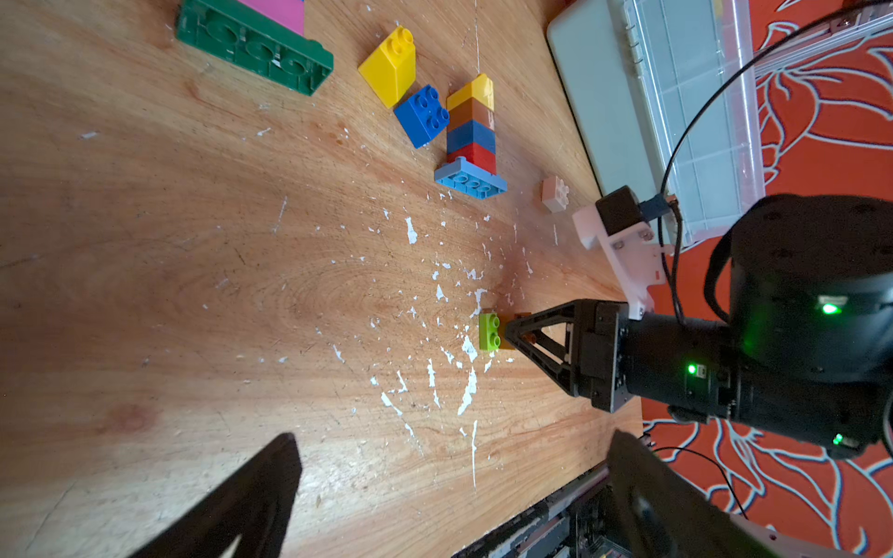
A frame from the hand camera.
Camera frame question: should the TCP go up or down to point at the small blue brick at pixel <423, 117>? up
left or right for the small blue brick at pixel <423, 117> left
gripper pushed 39 cm where it points... still short of the small blue brick at pixel <423, 117>? Reply YES or NO. NO
